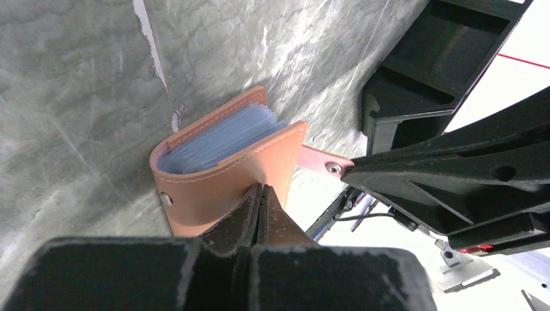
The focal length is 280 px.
Question: In terms of distance to the camera, which is greater: the point at (78, 164) or the point at (541, 172)?
Answer: The point at (541, 172).

Question: From the camera, how far is the point at (261, 60)? Answer in centimetres. Round it.
Answer: About 14 centimetres.

Question: What's the distance to the point at (179, 179) from the camera position? Answer in centimetres. Round it.
Answer: About 11 centimetres.

Question: How far back from the lens is the point at (66, 104)? Answer in centimetres. Round it.
Answer: About 8 centimetres.

Question: If I drew a straight line from the point at (261, 60) to the point at (199, 142), how long would it be? Answer in centimetres. Round it.
Answer: About 5 centimetres.

